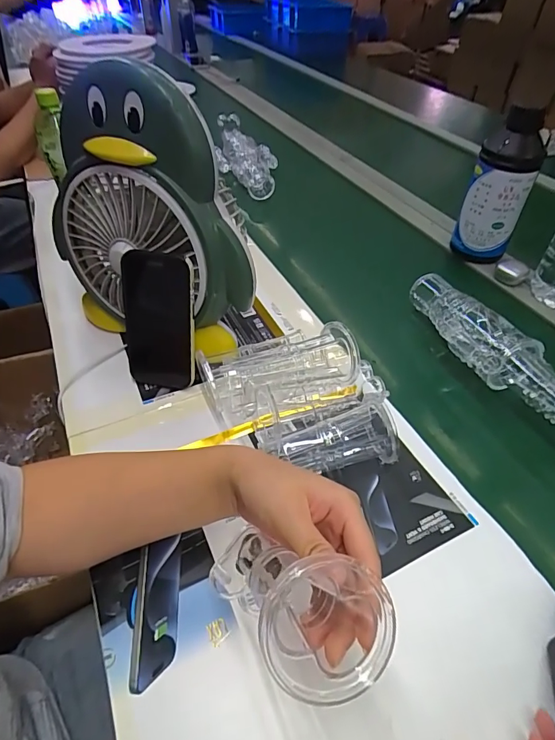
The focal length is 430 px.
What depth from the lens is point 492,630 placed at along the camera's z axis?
0.331 meters

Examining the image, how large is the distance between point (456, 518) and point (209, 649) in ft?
0.772

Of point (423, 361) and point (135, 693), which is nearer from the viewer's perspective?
point (135, 693)

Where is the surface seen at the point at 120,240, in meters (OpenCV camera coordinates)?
(-0.165, -0.136, 0.451)

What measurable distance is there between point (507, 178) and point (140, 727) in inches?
28.31

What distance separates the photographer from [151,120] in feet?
1.313

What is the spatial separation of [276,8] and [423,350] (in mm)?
1762

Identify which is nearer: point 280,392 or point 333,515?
point 333,515

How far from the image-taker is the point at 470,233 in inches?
26.49

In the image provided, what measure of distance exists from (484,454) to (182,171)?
1.547ft

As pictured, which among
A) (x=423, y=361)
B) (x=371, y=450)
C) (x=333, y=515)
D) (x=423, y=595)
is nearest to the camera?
(x=333, y=515)

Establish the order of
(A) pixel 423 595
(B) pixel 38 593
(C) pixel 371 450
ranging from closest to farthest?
(A) pixel 423 595
(C) pixel 371 450
(B) pixel 38 593

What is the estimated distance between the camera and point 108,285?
0.544m

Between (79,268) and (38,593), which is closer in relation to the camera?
(38,593)

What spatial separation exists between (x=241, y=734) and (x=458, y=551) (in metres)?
0.215

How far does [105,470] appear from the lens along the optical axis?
0.343m

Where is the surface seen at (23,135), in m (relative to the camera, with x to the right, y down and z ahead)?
(-0.572, -0.528, 0.968)

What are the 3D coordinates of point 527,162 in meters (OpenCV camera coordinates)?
(0.346, -0.288, 0.596)

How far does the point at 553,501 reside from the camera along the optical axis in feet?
1.541

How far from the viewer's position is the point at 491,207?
635 mm

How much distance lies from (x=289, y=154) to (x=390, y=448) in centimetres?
90.1

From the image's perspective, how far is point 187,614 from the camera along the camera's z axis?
0.336 metres

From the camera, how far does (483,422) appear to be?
49.4cm
